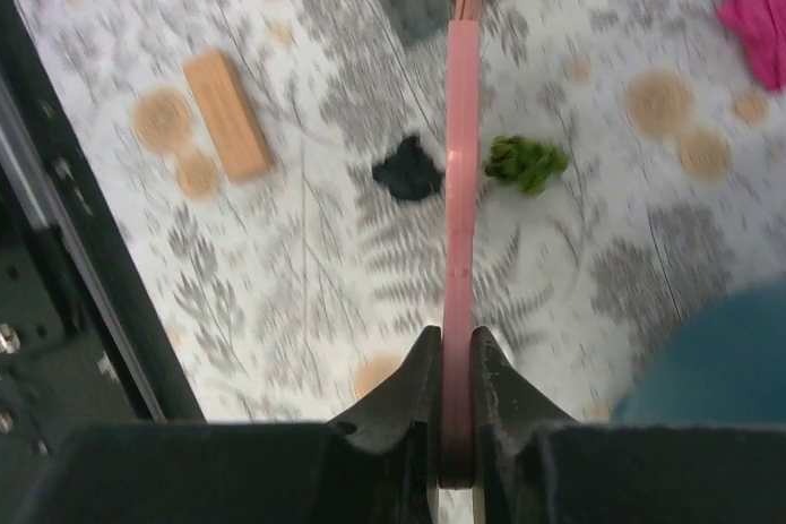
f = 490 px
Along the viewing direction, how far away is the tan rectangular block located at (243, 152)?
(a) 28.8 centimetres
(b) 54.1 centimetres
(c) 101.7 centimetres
a
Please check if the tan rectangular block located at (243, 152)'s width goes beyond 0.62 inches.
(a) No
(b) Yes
b
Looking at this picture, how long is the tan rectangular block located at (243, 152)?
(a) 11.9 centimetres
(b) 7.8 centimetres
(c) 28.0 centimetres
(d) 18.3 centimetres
b
